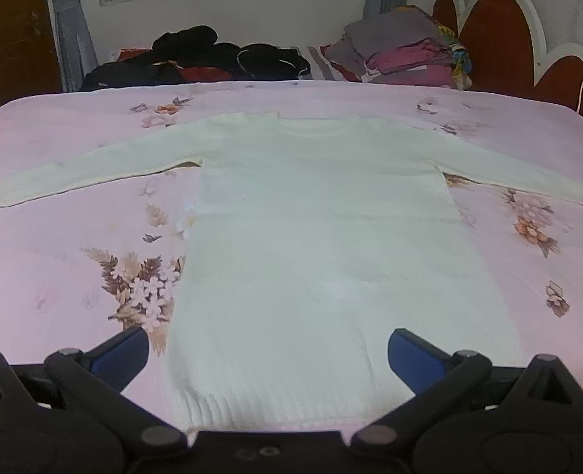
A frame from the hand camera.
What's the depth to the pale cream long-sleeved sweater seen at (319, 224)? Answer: Looks like 0.454 m.
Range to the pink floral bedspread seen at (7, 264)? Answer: The camera is 0.367 m from the pink floral bedspread seen at (7, 264).
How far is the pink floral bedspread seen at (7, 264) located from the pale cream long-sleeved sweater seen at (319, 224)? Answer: ~0.410 m
